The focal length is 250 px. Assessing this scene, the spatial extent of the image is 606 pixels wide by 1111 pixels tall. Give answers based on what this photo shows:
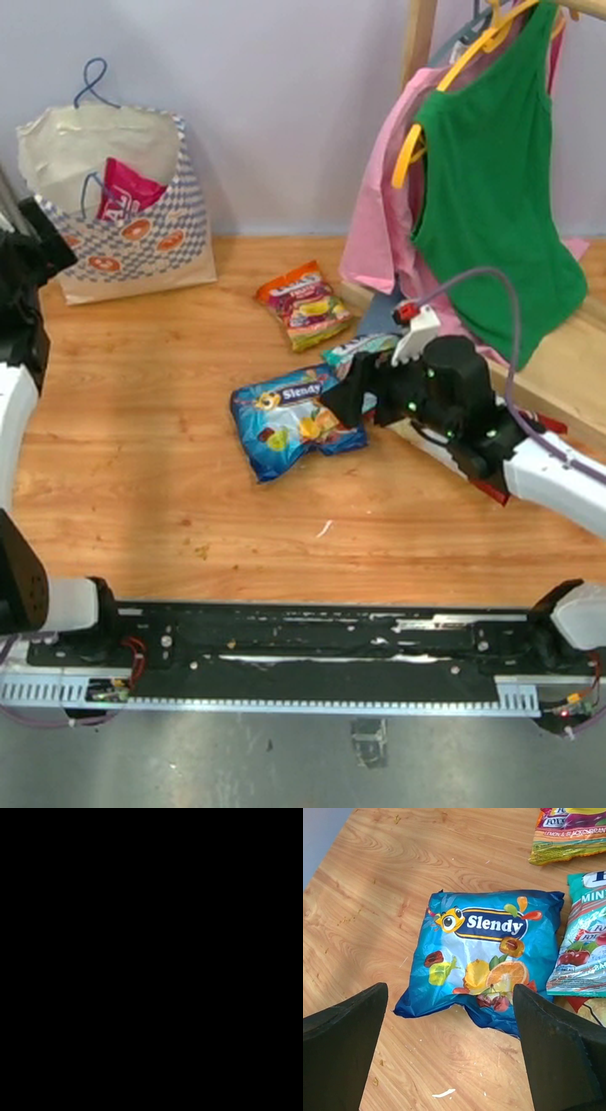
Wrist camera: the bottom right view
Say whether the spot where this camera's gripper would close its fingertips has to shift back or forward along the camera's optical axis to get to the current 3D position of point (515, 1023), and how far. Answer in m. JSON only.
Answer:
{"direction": "forward", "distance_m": 0.109}

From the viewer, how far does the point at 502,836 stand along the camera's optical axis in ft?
1.198

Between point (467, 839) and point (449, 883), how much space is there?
8.2 centimetres

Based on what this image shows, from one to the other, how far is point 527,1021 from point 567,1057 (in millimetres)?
42

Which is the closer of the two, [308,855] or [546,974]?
[546,974]

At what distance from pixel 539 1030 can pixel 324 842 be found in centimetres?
70.1

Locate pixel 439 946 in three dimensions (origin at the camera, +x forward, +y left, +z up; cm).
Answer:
(31.5, 1.9, 1.6)

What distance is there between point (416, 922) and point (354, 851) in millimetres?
275

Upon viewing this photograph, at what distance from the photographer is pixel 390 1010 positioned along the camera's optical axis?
377 mm

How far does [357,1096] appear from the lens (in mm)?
108

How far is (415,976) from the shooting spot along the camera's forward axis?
1.055 ft

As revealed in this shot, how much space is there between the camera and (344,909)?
0.499 m

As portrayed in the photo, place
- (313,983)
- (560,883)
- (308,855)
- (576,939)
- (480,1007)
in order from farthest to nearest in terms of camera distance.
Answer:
(308,855), (313,983), (560,883), (480,1007), (576,939)

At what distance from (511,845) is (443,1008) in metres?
0.253

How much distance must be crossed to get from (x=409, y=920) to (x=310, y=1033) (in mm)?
345

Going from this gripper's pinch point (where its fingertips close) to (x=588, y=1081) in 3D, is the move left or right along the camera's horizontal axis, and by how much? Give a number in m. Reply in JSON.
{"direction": "right", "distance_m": 0.039}

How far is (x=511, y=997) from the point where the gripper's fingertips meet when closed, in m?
0.131

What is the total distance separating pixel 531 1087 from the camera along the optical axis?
0.371 feet

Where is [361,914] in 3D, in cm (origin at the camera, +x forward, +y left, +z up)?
(47.1, 17.8, 8.6)

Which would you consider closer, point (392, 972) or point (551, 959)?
point (551, 959)

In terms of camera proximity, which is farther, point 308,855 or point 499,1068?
point 308,855

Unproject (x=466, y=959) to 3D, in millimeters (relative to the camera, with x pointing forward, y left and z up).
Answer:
(289, -14, 0)

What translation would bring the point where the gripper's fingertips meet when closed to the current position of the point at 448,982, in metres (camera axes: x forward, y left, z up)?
(0.146, 0.003, -0.009)

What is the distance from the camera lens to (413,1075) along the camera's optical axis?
330 millimetres

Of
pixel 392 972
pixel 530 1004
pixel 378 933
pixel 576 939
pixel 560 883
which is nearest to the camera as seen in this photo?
pixel 530 1004

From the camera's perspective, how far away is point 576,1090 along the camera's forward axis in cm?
7.0

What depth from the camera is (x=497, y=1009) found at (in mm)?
269
